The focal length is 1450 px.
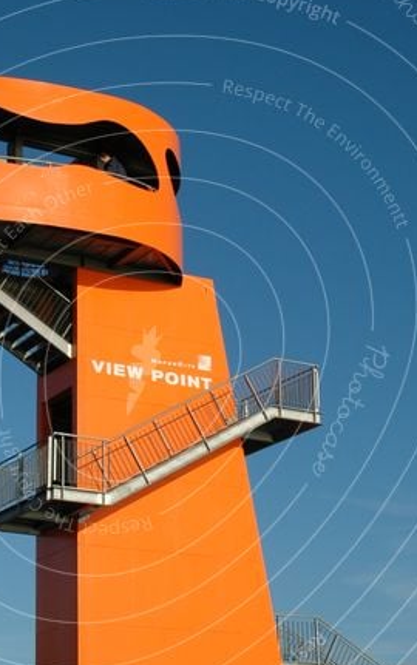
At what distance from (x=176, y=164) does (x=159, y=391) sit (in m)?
5.10

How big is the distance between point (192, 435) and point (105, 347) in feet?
8.32

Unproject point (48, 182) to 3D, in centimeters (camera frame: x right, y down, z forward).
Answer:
(-309, -289, 2804)

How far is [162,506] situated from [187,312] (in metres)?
4.52

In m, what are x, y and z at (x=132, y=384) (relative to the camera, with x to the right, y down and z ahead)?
(-1.57, 1.08, 29.73)

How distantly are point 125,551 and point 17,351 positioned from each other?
17.2 ft

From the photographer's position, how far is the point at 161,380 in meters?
30.2

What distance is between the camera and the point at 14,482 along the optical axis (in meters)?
28.7

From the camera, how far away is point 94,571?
91.2 feet

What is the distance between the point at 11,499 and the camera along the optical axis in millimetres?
28647

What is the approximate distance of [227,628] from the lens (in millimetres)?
29012

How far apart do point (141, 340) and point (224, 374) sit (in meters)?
2.20

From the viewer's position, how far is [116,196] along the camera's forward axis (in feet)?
95.8

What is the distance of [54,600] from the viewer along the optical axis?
28.3 m

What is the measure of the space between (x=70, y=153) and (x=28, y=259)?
2.55 m

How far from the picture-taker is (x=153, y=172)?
1217 inches

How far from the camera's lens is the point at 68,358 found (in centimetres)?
2965

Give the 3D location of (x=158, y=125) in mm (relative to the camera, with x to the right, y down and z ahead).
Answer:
(-1073, -4390, 31024)
